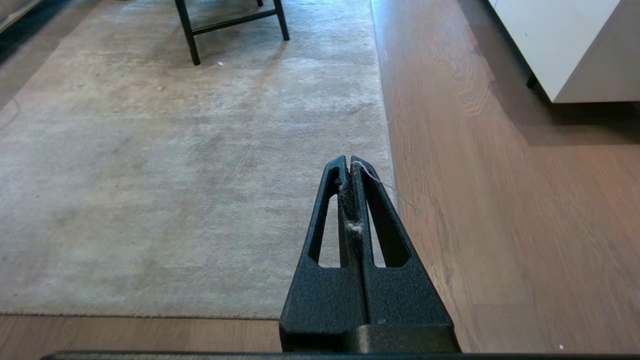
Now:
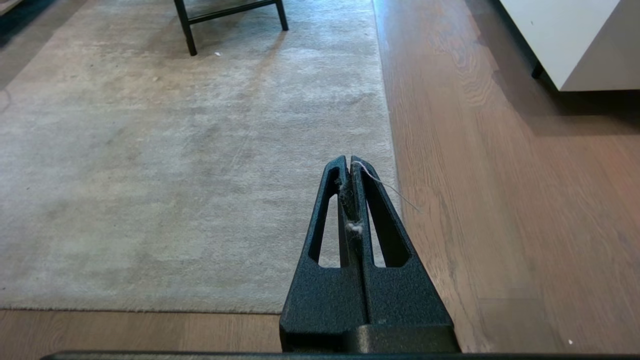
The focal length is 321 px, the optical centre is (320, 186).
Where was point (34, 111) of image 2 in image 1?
[42, 120]
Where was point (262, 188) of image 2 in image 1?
[265, 197]
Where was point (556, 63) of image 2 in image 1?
[549, 74]
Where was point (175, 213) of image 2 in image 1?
[180, 221]
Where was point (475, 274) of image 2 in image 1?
[470, 281]
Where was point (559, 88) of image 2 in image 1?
[552, 99]
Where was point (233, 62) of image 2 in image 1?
[236, 72]
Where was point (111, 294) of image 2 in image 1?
[119, 300]
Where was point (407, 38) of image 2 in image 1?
[405, 48]
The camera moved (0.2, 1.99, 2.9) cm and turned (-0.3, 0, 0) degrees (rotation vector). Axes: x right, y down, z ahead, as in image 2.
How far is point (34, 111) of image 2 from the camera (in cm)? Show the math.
Same point in image 1: (42, 120)
Lens distortion: small
With the camera's turn undone = (42, 120) rotated by (0.3, 0, 0) degrees = (42, 118)
Shift in x = 42 - 34 = 8 px, too small to triangulate
Depth ≈ 112.5 cm
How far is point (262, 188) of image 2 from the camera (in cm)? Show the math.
Same point in image 1: (265, 197)
Lens distortion: small
With the camera's turn undone = (265, 197) rotated by (0.3, 0, 0) degrees = (265, 195)
Shift in y = 195 - 188 = 7 px, too small to triangulate
Depth ≈ 89.2 cm
